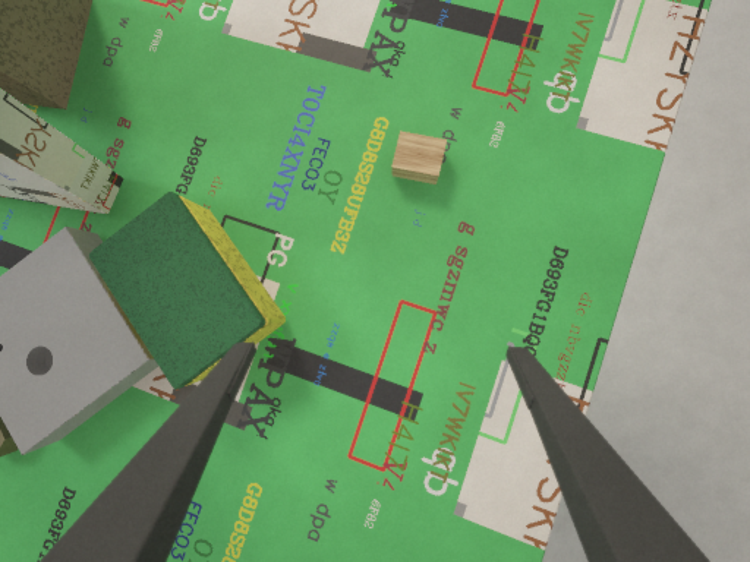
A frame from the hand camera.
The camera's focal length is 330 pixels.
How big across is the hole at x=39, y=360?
roughly 18 millimetres
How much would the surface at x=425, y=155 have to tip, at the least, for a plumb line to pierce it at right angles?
roughly 0 deg
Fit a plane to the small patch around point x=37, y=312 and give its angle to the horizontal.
roughly 0 deg
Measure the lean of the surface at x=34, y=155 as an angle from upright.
roughly 0 deg
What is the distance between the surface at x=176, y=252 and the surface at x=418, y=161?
roughly 151 millimetres
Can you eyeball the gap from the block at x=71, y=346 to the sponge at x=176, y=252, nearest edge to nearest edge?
roughly 14 millimetres
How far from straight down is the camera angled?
roughly 6 deg
